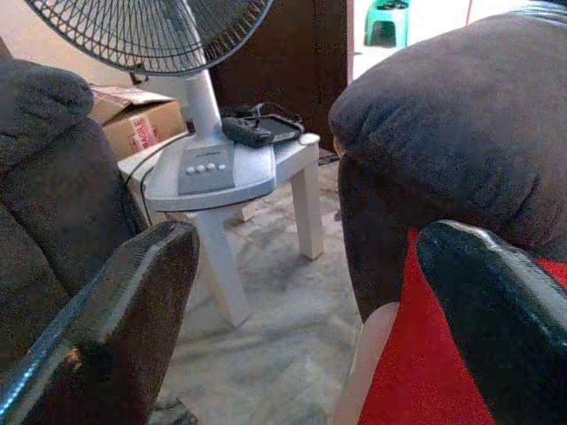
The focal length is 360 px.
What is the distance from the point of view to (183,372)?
30.75 inches

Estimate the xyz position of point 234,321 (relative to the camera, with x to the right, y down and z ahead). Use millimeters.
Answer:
(-119, 261, 841)

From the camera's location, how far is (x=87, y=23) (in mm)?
472

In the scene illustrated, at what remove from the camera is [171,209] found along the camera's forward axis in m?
0.636

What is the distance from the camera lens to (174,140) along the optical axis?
80.1cm

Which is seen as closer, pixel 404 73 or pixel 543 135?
pixel 543 135

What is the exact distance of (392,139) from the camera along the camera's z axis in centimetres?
37.9

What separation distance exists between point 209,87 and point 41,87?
0.297 m

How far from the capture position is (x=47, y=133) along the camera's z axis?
65.6 cm

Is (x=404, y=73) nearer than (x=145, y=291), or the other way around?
(x=145, y=291)

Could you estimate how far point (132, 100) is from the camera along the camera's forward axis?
2.890 feet

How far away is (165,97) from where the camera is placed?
3.105 feet

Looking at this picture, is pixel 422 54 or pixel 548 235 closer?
pixel 548 235

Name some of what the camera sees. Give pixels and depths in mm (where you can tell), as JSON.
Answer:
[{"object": "pillow", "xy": [426, 373]}, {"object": "cardboard box", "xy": [133, 129], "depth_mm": 886}]

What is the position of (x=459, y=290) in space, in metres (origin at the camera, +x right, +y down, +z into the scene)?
(0.040, 0.018, 0.082)

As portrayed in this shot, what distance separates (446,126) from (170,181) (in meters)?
0.480

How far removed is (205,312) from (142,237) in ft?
2.832

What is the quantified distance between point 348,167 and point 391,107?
0.111 metres
